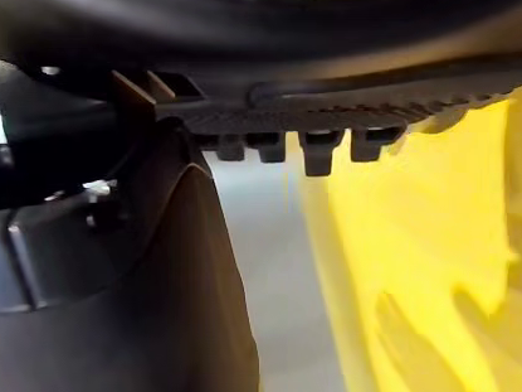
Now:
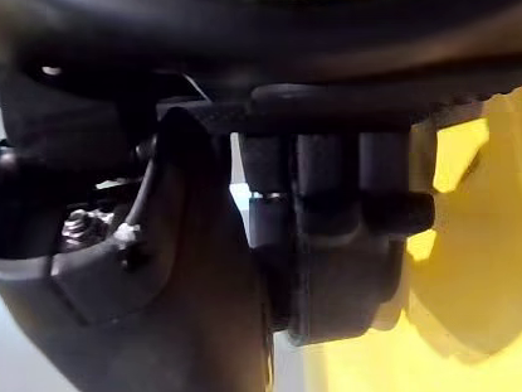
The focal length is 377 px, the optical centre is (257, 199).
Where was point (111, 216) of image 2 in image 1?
moved
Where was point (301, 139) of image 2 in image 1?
moved
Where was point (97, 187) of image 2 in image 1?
moved
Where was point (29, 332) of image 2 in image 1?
on the gripper
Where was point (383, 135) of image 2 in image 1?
moved
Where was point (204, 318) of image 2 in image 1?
on the gripper
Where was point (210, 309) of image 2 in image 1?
on the gripper
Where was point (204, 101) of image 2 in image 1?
on the gripper
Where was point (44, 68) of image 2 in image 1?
on the gripper
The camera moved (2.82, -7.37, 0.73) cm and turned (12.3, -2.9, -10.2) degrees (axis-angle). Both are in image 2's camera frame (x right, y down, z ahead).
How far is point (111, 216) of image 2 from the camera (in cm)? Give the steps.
Match in image 1: it moved, so can't triangulate
Depth by eye ≈ 5.7 cm
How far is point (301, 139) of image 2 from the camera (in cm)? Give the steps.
Match in image 1: it moved, so can't triangulate
Depth by eye ≈ 9.1 cm
